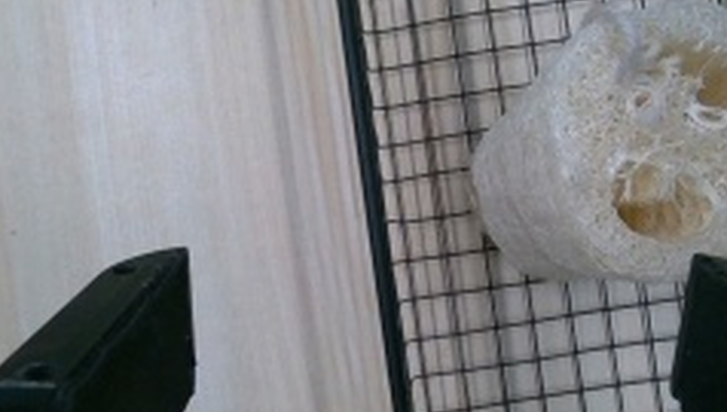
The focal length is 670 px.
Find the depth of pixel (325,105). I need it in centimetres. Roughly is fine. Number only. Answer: 23
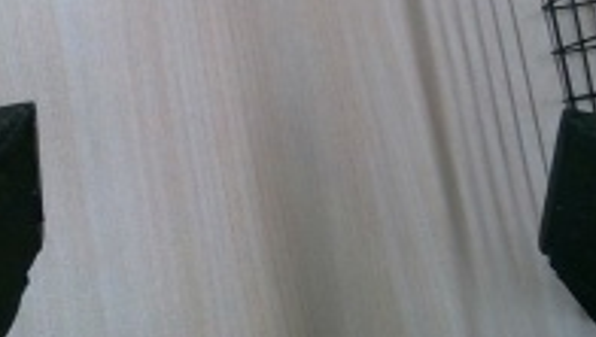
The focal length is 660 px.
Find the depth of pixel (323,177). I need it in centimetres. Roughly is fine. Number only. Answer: 19
